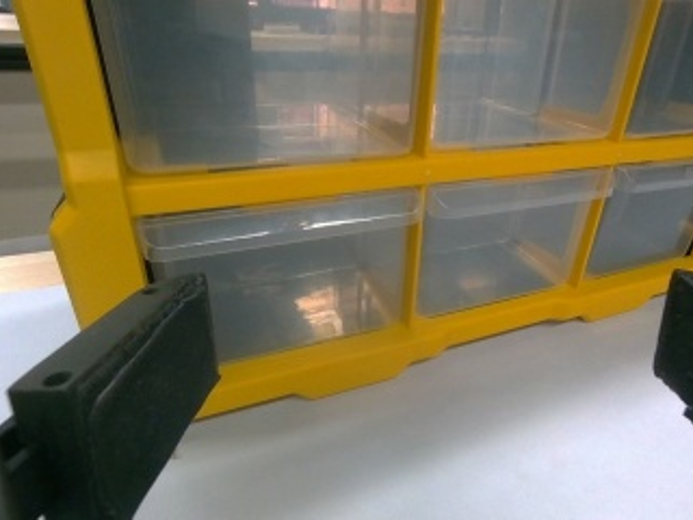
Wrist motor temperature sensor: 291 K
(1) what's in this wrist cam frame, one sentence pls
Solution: A yellow-framed cabinet with clear plastic drawers stands on a pale surface, with black gripper fingers at the left and right edges.
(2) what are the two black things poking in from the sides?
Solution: Gripper fingers
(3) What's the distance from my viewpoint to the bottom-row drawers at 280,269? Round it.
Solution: ~22 centimeters
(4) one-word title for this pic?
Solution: Organizer
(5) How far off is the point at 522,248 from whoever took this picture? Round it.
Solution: ~27 centimeters
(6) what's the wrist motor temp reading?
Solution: The wrist motor temperature reads 291 K.
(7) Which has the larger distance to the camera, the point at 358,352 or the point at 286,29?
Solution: The point at 358,352
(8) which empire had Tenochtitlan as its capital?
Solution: The Aztec Empire
